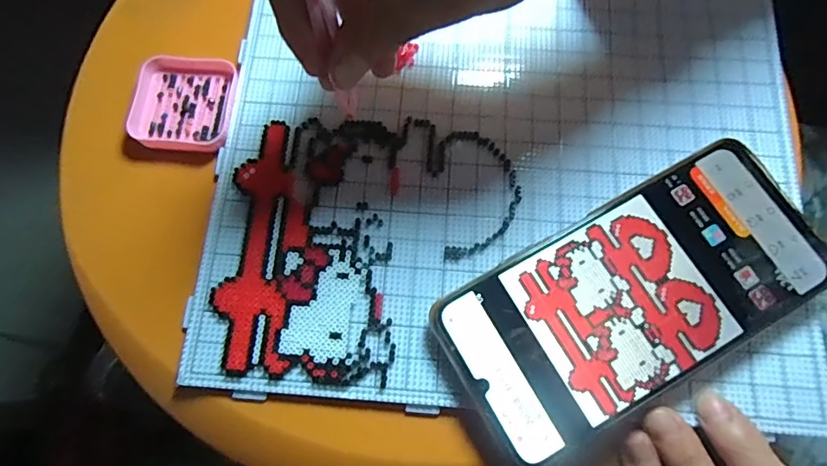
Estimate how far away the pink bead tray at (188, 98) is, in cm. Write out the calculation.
Opposite edges: (129, 107), (233, 107)
Actual span ≈ 5.4 cm
Apparent span = 233 − 129 = 104 px
Focal length ≈ 490 px
Distance = focal length × actual span ÷ apparent span = 490 × 5.4 ÷ 104 = 25.4 cm
